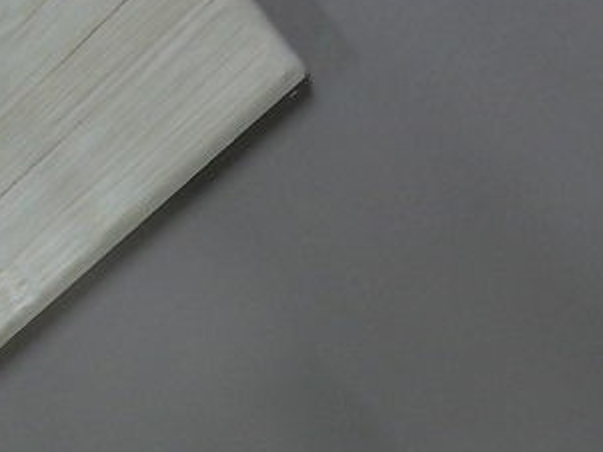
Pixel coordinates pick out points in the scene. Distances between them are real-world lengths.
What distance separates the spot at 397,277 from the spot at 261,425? 8.3 centimeters
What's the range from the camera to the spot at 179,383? 38.6 centimeters
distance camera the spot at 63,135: 37.0 centimeters
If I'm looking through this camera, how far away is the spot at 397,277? 35.0 centimeters
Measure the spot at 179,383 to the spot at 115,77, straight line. 12.5 centimeters
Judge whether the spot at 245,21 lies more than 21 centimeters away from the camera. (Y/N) Y
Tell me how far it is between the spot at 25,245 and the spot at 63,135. 4.7 centimeters
